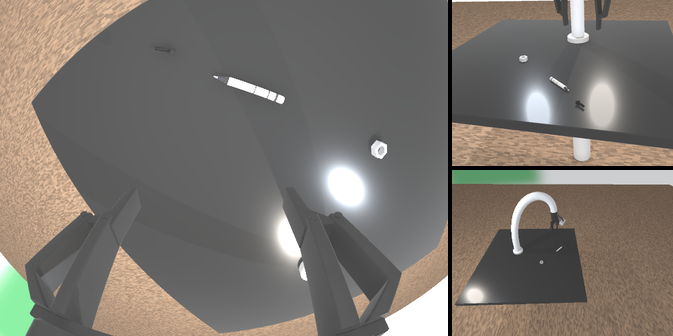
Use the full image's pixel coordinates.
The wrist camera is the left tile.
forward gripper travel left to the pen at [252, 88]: 0.149 metres
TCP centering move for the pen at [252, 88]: right 0.045 metres, up 0.062 metres
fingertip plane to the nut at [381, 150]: 0.150 metres
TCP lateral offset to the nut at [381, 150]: right 0.275 metres
